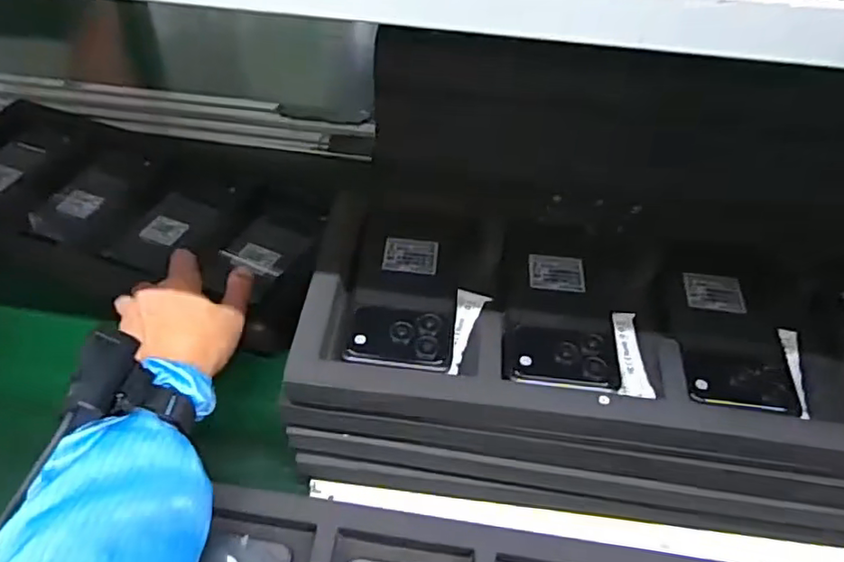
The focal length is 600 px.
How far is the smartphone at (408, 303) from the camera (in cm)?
43.3
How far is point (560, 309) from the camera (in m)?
0.42
